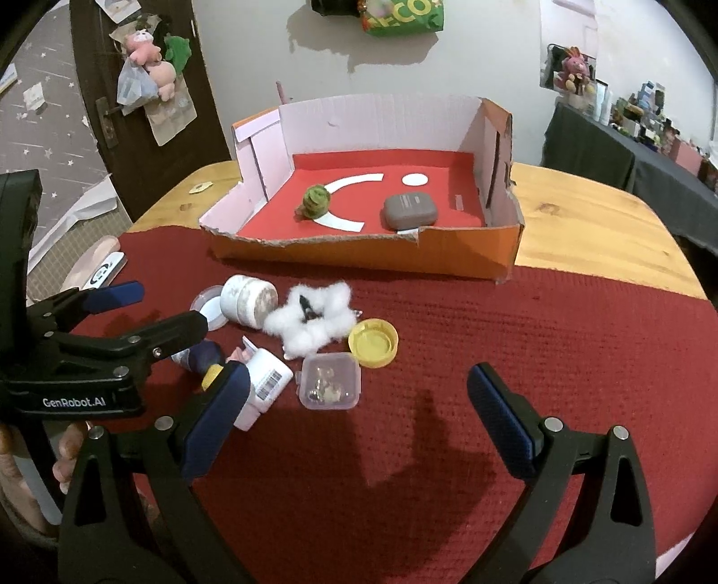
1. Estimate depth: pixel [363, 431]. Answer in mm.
137 millimeters
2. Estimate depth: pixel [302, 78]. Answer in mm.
1056 millimeters
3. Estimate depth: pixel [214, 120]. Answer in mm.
1278 millimeters
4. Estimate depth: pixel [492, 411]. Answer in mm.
82 millimeters
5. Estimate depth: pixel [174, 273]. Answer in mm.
259 millimeters
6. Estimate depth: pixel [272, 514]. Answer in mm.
106 millimeters
